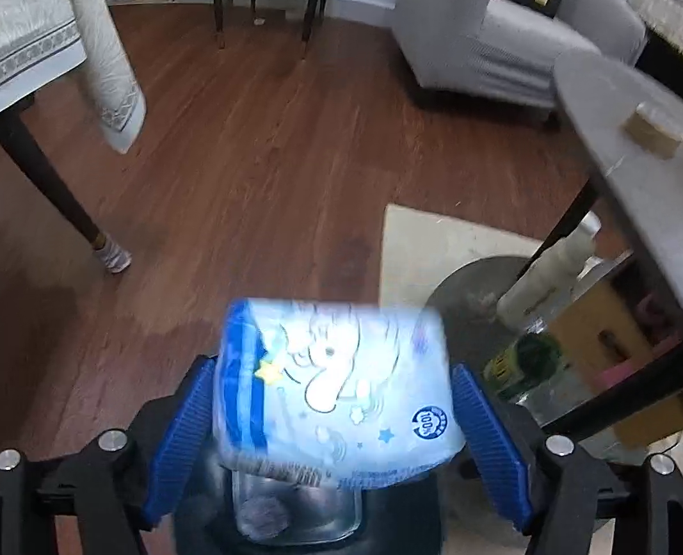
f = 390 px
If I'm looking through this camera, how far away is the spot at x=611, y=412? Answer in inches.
8.5 inches.
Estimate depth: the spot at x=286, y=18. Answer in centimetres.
135.0 centimetres.
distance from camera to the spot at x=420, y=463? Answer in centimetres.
10.6 centimetres.
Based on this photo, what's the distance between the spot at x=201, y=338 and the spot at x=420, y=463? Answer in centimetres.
57.5 centimetres.
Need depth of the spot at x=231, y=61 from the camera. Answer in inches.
43.5 inches.
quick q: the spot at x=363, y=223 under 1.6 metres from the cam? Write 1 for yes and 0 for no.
1
